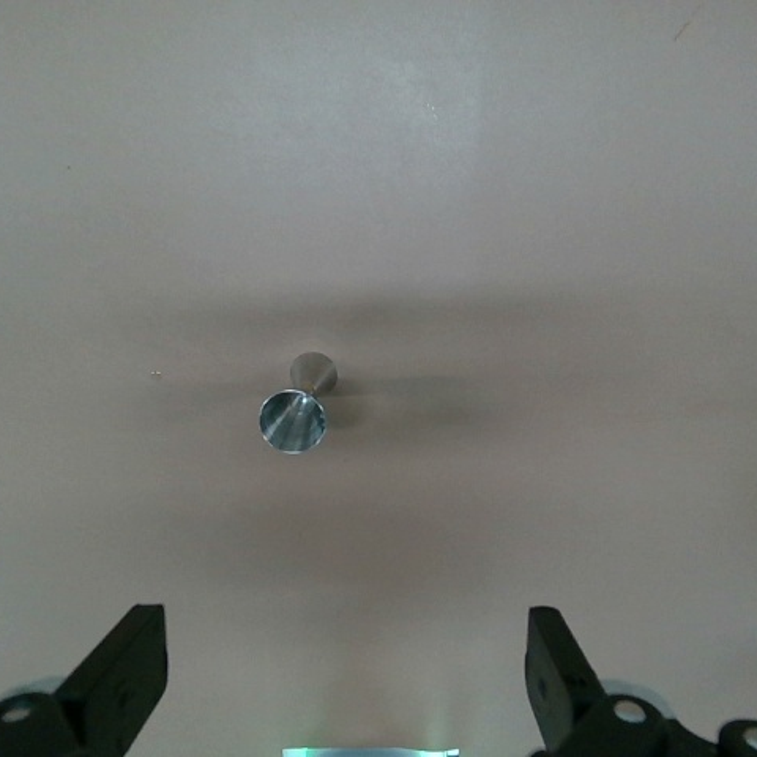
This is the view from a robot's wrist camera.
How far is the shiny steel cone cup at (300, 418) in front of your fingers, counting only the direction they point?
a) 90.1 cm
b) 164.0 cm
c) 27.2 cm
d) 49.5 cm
c)
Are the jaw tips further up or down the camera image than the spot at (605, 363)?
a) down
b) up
a)
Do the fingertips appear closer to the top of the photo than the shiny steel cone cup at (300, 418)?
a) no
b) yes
a)
